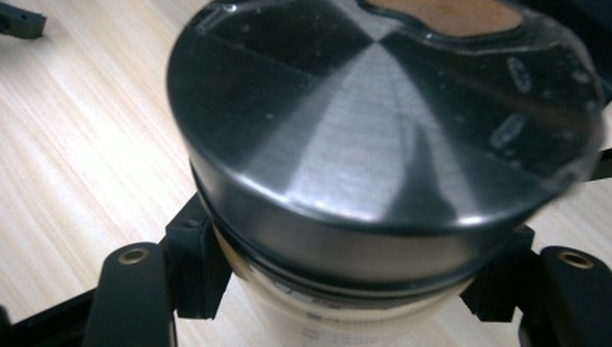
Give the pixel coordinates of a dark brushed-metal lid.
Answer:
[383, 130]

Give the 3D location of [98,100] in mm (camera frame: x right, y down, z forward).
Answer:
(-212, -75, 320)

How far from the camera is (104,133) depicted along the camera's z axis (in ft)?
1.024

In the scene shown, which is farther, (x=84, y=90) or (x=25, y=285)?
(x=84, y=90)

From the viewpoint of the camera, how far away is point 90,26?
34.0 centimetres

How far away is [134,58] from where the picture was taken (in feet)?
1.087

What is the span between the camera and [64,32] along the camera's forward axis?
338 mm

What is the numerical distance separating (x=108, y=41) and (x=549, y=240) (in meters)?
0.496

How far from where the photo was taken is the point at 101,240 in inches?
11.28

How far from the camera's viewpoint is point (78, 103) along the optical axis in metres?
0.318

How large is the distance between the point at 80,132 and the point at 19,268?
0.133 metres

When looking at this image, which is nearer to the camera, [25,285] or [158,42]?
[25,285]

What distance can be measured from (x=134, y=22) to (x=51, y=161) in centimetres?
16.8

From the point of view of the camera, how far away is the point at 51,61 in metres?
0.329

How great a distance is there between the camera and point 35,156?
298 mm

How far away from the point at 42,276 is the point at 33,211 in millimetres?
60

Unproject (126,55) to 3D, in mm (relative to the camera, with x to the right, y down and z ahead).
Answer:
(-191, -125, 332)
